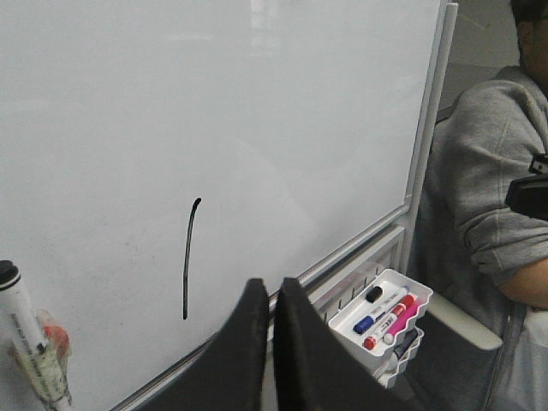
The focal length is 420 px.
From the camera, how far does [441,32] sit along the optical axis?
58.9cm

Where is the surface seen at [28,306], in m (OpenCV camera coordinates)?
(-0.125, 0.060, 0.216)

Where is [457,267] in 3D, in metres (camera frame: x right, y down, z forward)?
(0.336, 0.145, 0.780)

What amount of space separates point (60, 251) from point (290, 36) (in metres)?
0.235

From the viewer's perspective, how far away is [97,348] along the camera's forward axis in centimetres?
28.4

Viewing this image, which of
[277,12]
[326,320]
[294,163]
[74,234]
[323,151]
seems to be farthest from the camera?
[326,320]

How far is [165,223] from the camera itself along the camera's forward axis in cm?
29.8

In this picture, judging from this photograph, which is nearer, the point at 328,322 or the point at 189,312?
the point at 189,312

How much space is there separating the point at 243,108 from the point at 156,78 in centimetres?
8.4

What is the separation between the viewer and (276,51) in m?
0.339

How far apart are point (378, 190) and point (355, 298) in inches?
6.98

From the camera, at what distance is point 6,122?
201 millimetres

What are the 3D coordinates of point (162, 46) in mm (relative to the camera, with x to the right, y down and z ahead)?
(-67, -85, 255)

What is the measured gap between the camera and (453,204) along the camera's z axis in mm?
738

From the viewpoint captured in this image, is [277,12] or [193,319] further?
[193,319]

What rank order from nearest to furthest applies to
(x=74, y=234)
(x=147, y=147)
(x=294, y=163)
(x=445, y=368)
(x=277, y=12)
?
(x=74, y=234) → (x=147, y=147) → (x=277, y=12) → (x=294, y=163) → (x=445, y=368)

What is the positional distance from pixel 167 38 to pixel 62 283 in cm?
15.8

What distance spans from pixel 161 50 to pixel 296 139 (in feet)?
0.565

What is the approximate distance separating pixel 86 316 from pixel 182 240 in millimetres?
81

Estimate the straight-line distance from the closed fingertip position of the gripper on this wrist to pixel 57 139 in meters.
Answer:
0.165

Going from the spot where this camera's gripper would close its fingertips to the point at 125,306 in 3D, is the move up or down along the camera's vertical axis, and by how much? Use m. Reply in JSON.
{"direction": "down", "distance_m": 0.049}

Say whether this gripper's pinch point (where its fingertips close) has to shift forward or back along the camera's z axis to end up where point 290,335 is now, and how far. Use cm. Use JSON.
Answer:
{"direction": "back", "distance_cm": 3.3}

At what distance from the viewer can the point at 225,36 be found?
292mm

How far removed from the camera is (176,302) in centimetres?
33.3

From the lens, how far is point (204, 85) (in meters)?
0.289

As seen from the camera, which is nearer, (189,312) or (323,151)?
(189,312)

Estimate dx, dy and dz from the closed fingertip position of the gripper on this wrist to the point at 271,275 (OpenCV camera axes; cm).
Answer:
(-0.2, 5.7, 32.1)
